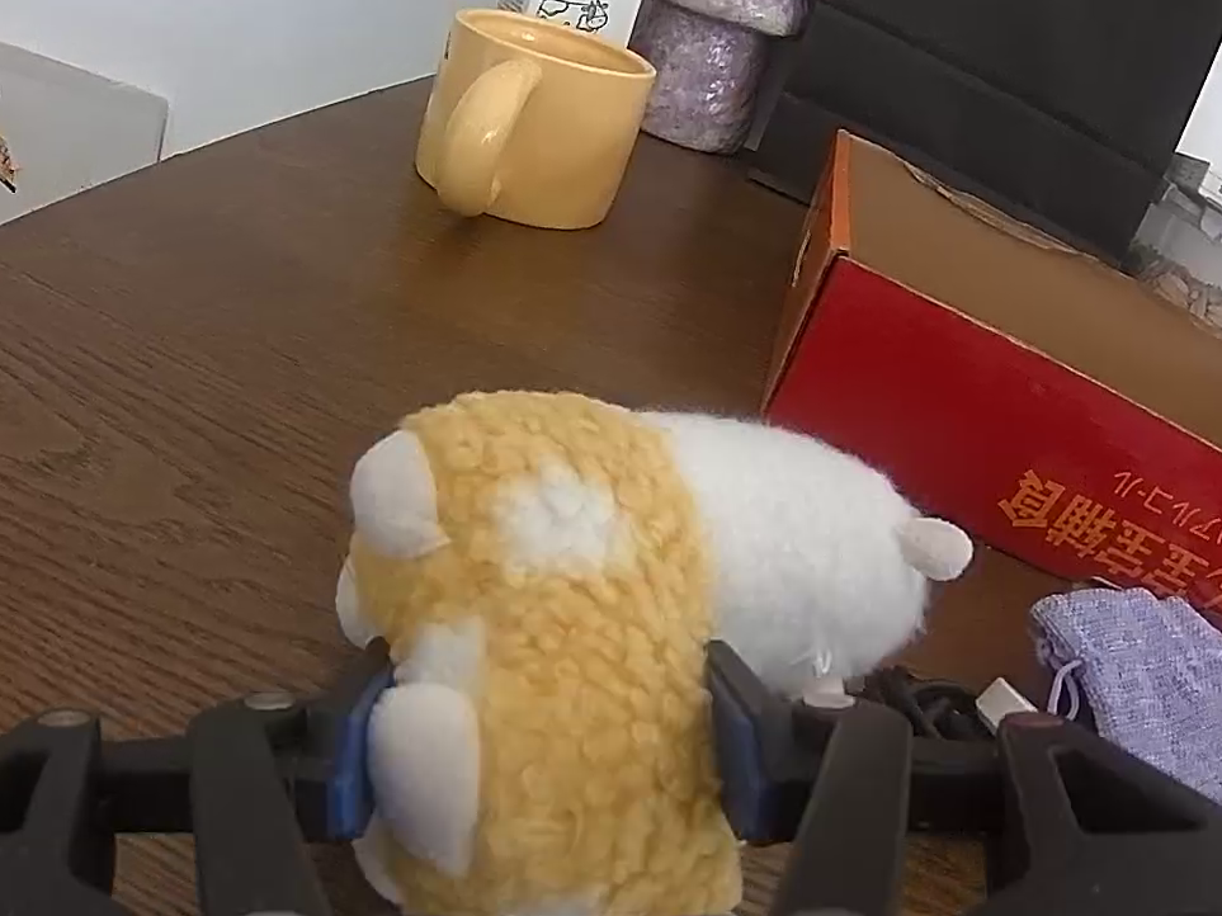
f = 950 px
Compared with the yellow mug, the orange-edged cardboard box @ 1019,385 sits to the right in the photo.
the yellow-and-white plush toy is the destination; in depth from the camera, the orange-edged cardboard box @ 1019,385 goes closer
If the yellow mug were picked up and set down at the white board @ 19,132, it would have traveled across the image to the left.
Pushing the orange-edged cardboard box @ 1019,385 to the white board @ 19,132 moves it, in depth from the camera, farther
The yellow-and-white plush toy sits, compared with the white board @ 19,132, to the right in the photo.
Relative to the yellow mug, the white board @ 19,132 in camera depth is farther.
